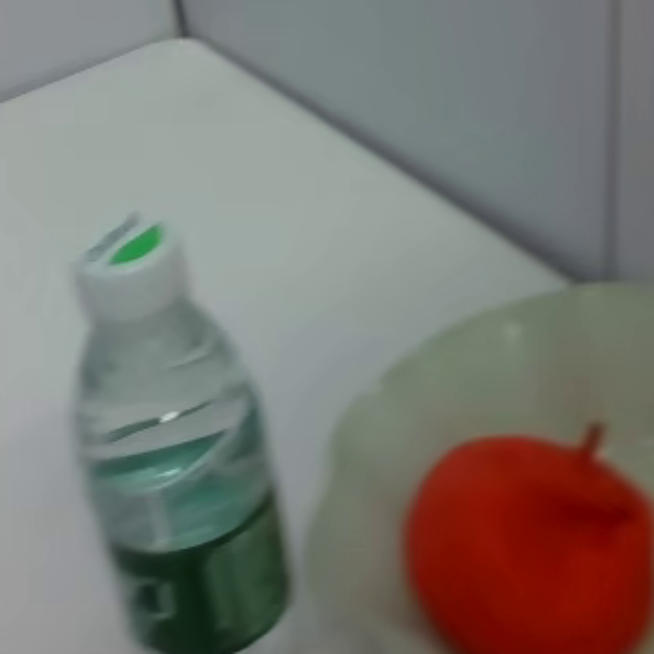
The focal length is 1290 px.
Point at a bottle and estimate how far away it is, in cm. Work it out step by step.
Location: (168, 410)
Edge pixels: (86, 479), (265, 445)
Size in the image = sqrt((265 - 86)**2 + (479 - 445)**2) = 182 px
Real size ~ 5.5 cm
Distance = focal length * real size / size in the image = 1290 * 5.5 / 182 = 39.0 cm
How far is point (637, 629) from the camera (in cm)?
43.0
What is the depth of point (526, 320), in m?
0.503
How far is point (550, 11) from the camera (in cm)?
54.9
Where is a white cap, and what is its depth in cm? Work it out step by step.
Location: (131, 275)
Edge pixels: (79, 289), (180, 249)
Size in the image = sqrt((180 - 79)**2 + (289 - 249)**2) = 109 px
Real size ~ 3.0 cm
Distance = focal length * real size / size in the image = 1290 * 3.0 / 109 = 35.5 cm
